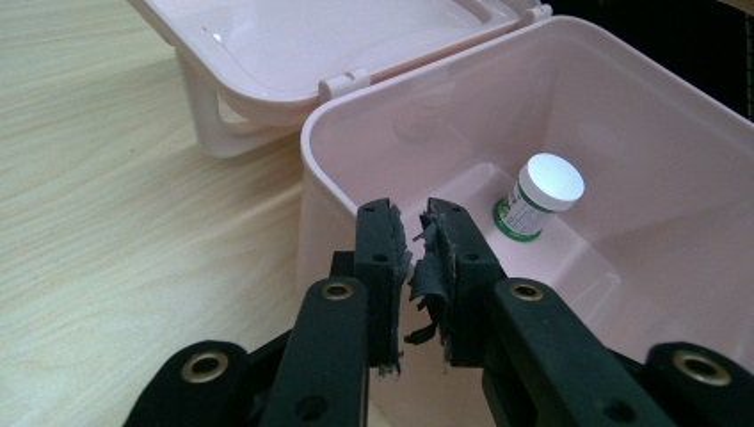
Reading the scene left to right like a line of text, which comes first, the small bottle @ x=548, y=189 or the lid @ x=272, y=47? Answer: the lid
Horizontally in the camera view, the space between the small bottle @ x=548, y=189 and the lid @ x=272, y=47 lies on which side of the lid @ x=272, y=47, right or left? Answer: right
